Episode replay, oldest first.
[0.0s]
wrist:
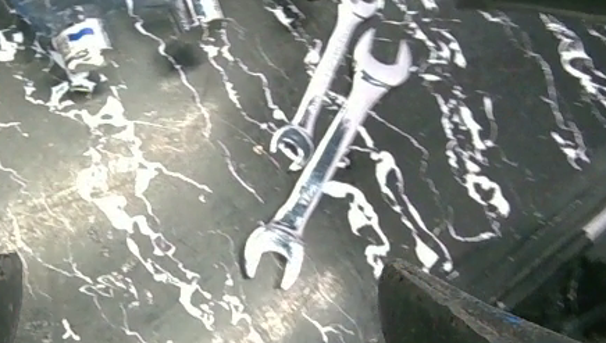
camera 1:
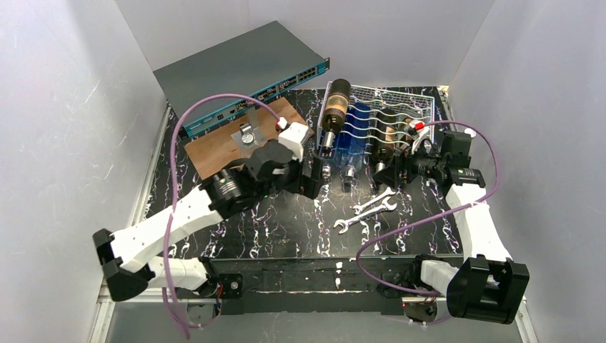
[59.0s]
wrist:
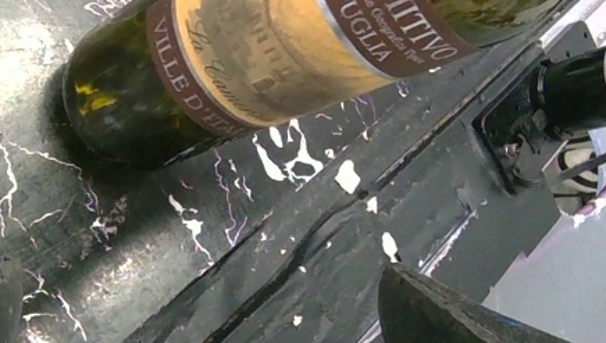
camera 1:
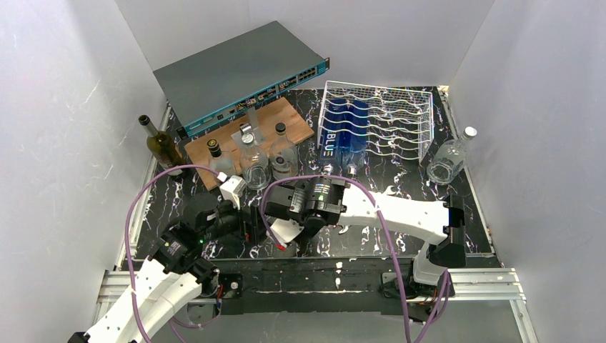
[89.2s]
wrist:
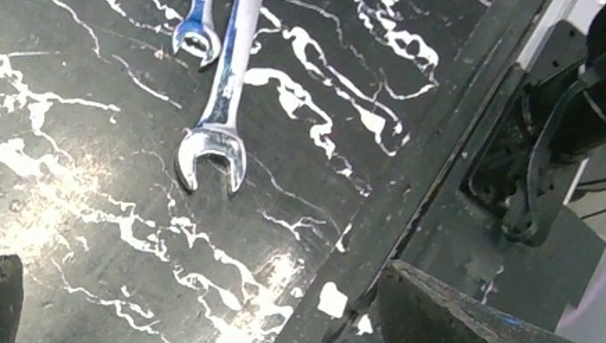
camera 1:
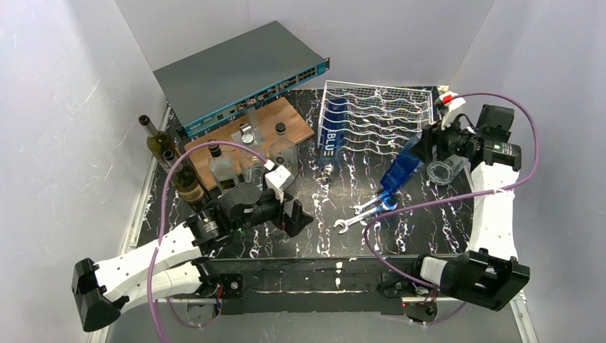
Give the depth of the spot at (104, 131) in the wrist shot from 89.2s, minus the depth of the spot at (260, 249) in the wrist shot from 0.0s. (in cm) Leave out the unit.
-7.7
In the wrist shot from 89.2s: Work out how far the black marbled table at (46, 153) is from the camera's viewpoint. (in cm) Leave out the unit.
32.6
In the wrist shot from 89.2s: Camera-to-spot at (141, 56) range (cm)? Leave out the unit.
37.3
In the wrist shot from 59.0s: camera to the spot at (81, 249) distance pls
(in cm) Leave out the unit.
27.8
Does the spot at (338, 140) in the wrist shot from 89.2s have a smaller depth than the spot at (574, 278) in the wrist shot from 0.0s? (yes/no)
Yes.
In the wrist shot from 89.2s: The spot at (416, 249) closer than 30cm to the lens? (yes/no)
No.
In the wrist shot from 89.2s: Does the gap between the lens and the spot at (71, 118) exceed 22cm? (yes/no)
Yes.
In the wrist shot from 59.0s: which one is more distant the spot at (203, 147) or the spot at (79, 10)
spot at (79, 10)
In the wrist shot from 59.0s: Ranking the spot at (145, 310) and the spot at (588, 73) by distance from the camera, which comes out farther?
spot at (588, 73)
